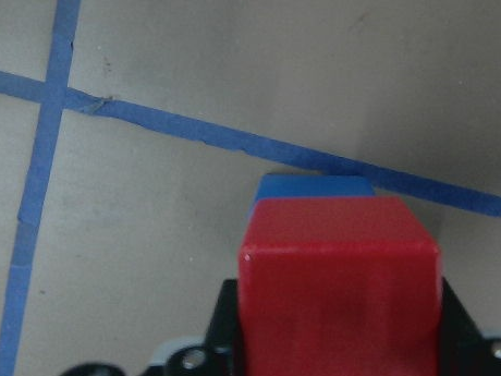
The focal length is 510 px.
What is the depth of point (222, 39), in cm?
22.0
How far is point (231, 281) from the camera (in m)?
0.154
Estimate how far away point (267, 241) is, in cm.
13.1
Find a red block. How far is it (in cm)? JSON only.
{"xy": [340, 274], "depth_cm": 12.6}
